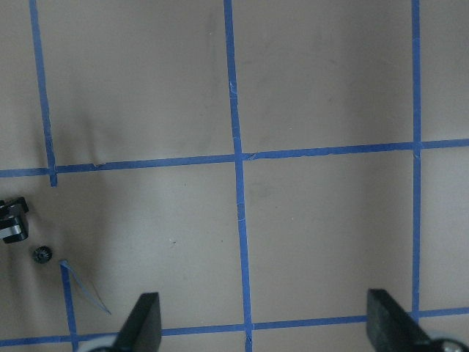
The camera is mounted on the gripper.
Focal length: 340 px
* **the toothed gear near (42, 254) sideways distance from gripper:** Left by 27cm
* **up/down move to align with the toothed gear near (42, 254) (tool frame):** Down by 8cm
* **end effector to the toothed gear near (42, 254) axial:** 29cm
